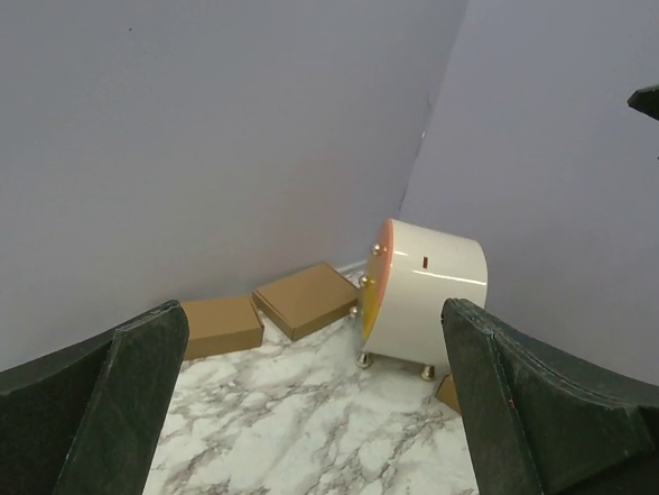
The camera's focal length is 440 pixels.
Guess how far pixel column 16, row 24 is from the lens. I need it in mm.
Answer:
Close to 469 mm.
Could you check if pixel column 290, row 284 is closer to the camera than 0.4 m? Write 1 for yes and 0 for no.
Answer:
0
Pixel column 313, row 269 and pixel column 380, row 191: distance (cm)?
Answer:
Estimated: 24.0 cm.
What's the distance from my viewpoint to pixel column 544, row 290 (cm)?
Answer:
I'd estimate 86.5 cm.
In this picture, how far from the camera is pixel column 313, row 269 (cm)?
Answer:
Depth: 97.9 cm.
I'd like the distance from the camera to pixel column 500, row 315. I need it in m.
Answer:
The camera is 0.955 m from pixel column 500, row 315.
